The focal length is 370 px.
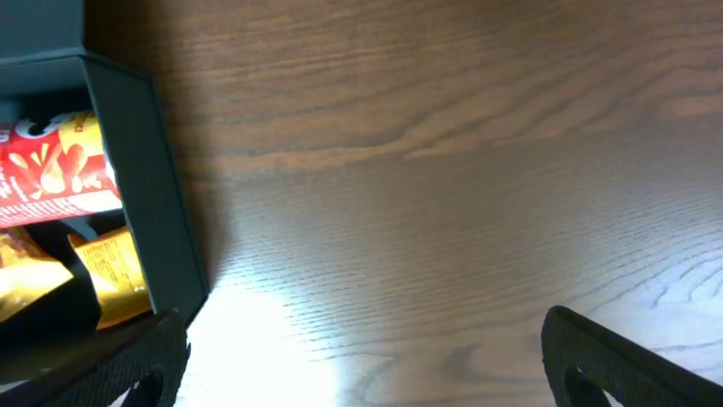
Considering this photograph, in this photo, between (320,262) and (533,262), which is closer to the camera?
(320,262)

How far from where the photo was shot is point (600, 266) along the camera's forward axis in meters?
0.346

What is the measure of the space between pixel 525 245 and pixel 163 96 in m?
0.326

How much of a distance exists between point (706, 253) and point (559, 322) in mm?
402

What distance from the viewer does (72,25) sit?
0.185 meters

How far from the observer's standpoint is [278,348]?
320 mm

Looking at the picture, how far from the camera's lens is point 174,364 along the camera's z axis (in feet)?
0.294

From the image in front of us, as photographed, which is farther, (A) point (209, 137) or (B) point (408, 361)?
(B) point (408, 361)

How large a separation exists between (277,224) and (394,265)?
0.106 m

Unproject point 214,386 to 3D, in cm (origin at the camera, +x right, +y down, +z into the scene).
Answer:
(-12.7, 16.1, 31.9)

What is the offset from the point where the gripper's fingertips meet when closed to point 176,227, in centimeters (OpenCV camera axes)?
(-12.2, -1.7, 15.2)

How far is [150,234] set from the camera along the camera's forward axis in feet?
0.688

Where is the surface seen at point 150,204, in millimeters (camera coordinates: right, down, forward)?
(-123, 1, 216)

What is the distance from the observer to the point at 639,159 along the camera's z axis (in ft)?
1.086

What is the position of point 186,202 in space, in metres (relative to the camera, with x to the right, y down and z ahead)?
(-0.135, 0.001, 0.287)

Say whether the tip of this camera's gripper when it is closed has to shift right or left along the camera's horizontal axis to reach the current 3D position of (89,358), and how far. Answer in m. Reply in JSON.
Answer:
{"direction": "left", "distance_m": 0.050}

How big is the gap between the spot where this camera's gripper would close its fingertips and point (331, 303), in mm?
232

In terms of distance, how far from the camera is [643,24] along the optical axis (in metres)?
0.309

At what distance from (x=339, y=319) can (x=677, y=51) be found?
14.82 inches

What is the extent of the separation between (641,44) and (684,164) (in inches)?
4.71

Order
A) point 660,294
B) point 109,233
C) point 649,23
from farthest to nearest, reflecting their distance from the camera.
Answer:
point 660,294 → point 649,23 → point 109,233

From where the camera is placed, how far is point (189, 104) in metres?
0.276

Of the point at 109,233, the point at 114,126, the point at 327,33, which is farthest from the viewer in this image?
the point at 327,33

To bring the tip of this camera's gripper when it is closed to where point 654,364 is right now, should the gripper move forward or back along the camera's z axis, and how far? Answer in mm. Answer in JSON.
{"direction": "back", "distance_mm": 33}

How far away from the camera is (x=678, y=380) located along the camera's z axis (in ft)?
0.192

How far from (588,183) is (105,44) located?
40.6cm

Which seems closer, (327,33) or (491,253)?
(327,33)
